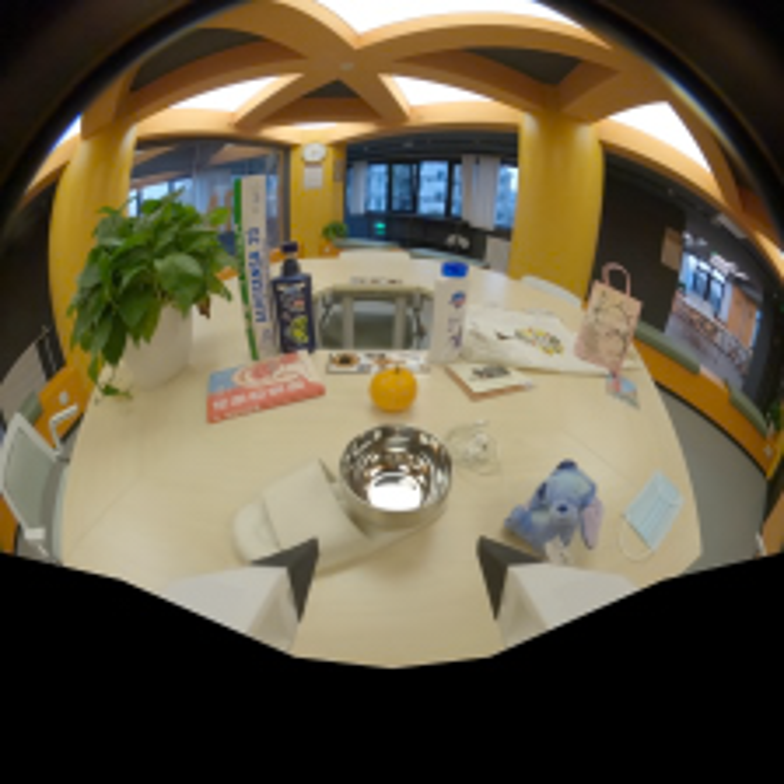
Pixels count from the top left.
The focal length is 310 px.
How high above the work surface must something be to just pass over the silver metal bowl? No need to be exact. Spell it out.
nine centimetres

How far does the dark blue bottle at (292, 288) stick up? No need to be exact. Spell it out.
seventeen centimetres

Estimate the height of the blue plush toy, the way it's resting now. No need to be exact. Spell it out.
eight centimetres

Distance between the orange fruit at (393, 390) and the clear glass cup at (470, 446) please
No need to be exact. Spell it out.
fourteen centimetres

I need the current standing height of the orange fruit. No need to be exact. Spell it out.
seven centimetres

